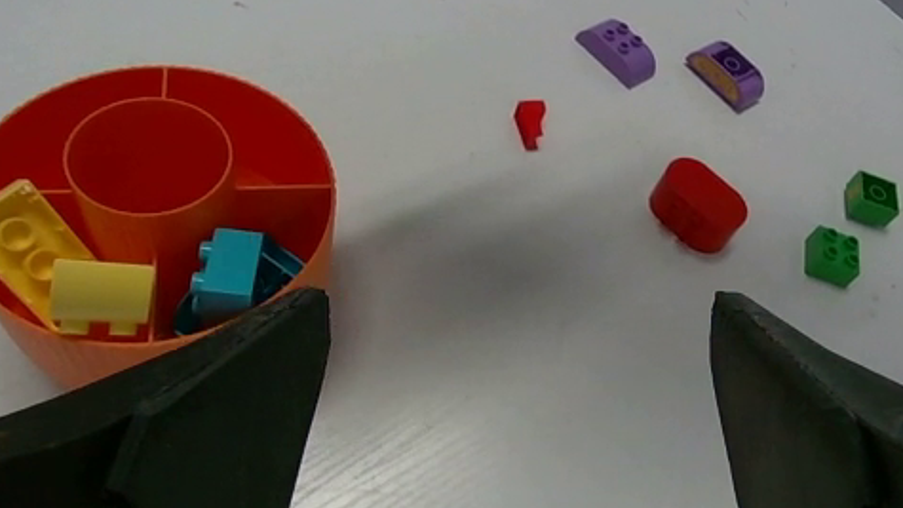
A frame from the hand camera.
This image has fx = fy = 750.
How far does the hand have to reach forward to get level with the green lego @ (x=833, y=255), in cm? 22.6 cm
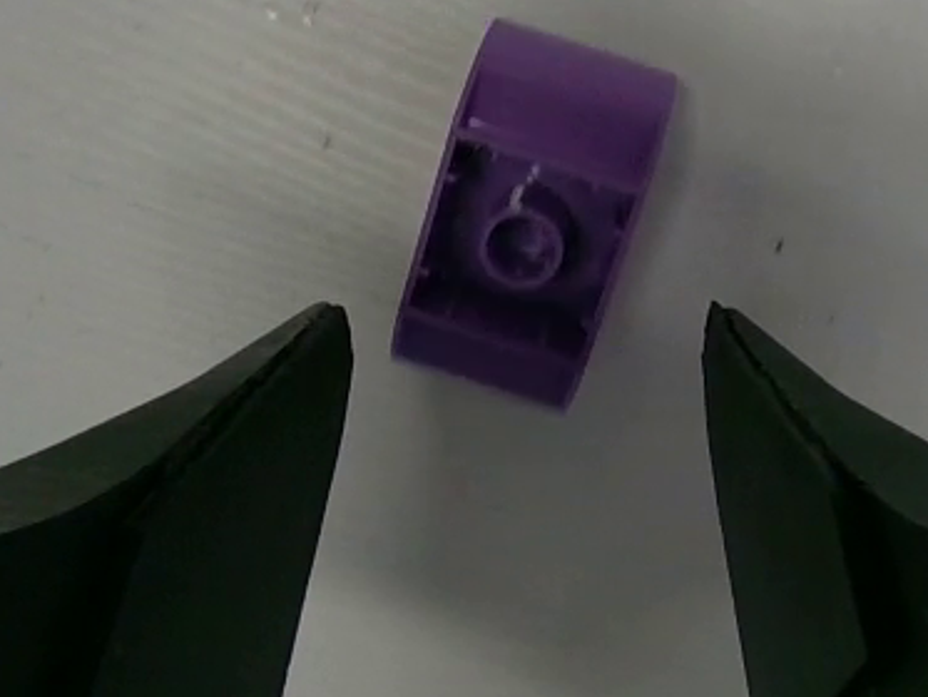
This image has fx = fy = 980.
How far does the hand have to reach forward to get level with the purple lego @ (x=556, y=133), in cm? 2.3 cm
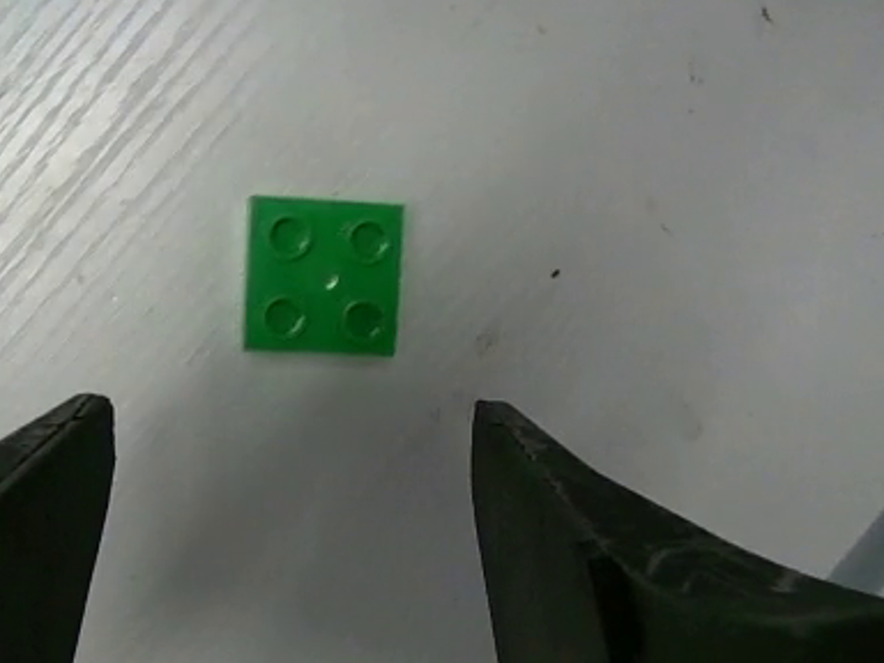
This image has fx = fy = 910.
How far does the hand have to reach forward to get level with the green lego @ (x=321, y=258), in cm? 4.3 cm
